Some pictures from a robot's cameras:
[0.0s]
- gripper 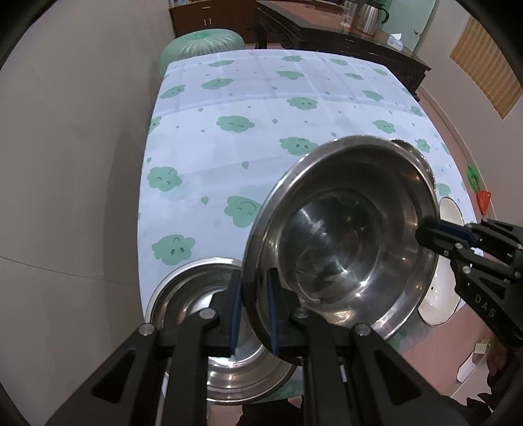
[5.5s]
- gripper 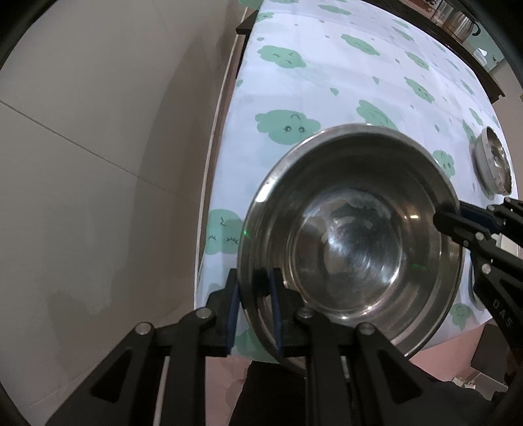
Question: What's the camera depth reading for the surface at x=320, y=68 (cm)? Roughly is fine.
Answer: 19

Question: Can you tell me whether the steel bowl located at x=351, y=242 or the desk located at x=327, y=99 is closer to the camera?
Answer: steel bowl

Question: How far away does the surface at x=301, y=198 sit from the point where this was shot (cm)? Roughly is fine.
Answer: 14

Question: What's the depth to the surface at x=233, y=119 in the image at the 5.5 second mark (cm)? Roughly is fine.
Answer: 19

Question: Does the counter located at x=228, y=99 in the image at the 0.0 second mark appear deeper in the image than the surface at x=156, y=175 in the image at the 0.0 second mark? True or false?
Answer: True.

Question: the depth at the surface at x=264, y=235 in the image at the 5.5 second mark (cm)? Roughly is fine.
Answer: 11

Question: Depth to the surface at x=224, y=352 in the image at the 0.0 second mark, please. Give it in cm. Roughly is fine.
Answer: 7

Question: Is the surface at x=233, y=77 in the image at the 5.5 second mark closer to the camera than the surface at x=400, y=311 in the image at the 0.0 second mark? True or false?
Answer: False.

